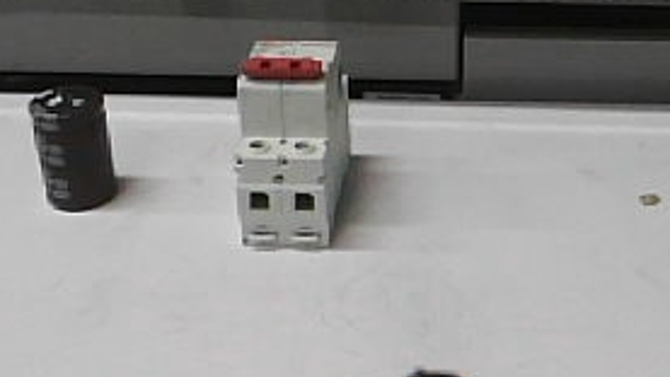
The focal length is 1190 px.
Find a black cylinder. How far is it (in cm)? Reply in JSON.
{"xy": [66, 114], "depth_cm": 48.5}
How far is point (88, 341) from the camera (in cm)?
42.6
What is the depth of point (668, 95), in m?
0.578
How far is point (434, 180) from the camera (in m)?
0.521
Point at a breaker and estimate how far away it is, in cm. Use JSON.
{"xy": [291, 90], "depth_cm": 45.6}
